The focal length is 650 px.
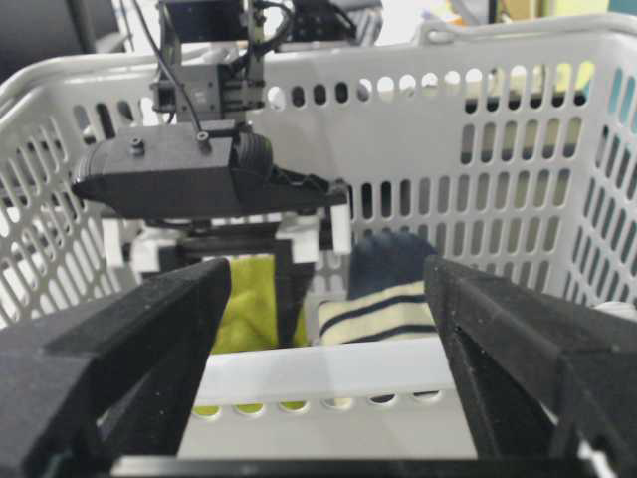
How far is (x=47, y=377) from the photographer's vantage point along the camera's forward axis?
81 millimetres

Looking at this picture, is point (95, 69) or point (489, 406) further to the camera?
point (95, 69)

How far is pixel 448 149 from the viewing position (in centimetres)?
47.7

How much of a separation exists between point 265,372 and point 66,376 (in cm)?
15.0

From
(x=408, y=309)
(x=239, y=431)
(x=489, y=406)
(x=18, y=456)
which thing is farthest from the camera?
(x=408, y=309)

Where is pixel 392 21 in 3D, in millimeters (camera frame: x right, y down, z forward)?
(141, -409, 1166)

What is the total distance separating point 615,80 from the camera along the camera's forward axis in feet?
1.437

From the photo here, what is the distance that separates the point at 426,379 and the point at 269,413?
0.070 m

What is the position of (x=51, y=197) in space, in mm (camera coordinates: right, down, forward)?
(-174, -33, 428)

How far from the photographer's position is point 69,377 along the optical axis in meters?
0.081

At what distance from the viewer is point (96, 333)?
9.5cm

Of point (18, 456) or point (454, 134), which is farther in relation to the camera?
point (454, 134)

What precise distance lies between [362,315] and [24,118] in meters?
0.242

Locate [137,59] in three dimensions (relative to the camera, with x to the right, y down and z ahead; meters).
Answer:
(-0.117, -0.125, 0.429)

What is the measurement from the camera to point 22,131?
399 mm

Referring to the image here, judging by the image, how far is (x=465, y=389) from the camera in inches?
5.01

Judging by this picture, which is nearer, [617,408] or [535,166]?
[617,408]

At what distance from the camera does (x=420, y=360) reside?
226mm

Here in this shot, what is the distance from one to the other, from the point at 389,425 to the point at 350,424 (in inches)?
0.64

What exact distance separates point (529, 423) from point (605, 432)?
43 millimetres

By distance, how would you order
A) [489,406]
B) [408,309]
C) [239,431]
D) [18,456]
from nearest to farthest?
[18,456], [489,406], [239,431], [408,309]

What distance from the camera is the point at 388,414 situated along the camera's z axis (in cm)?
26.2

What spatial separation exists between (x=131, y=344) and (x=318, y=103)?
1.264ft
